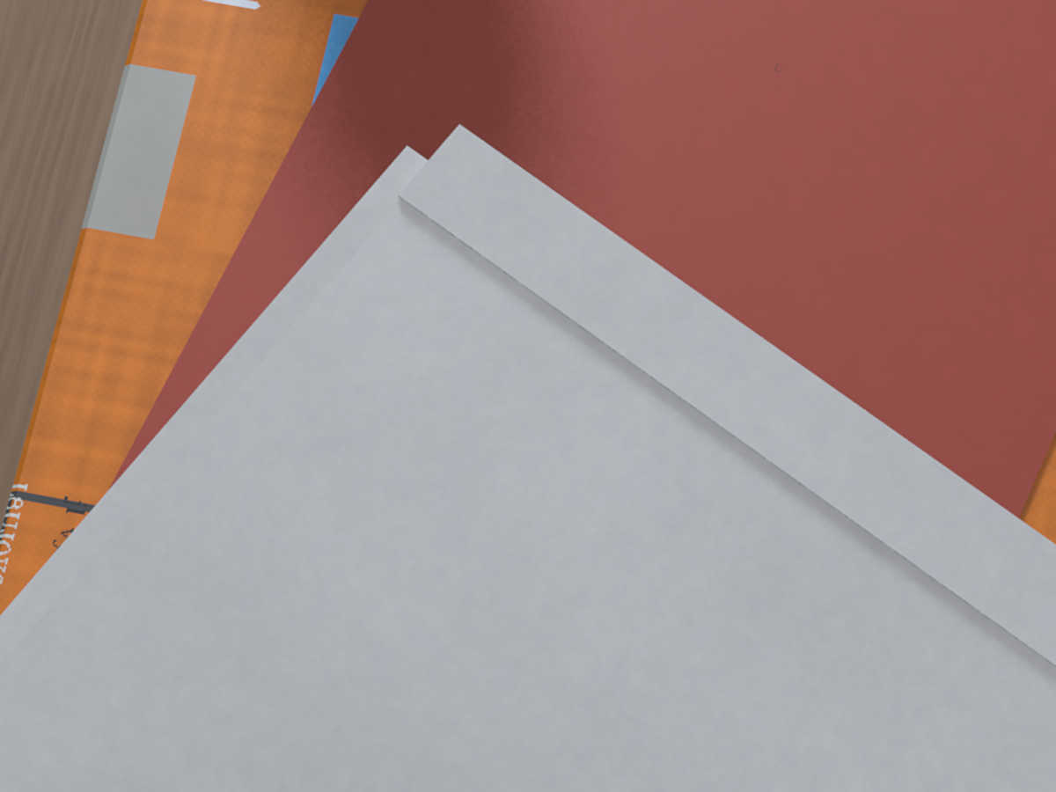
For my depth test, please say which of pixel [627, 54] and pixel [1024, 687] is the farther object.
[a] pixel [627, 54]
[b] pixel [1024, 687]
a
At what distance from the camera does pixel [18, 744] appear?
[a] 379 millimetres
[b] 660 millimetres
a
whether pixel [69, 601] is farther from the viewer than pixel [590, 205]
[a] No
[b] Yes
a
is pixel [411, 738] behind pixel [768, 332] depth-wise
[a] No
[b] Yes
a
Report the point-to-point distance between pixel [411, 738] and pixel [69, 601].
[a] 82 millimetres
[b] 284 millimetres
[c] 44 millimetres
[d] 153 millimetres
c
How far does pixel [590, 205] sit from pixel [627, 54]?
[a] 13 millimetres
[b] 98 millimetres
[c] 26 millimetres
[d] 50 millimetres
d
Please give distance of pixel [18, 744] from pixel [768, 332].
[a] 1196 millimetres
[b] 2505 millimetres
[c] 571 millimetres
c
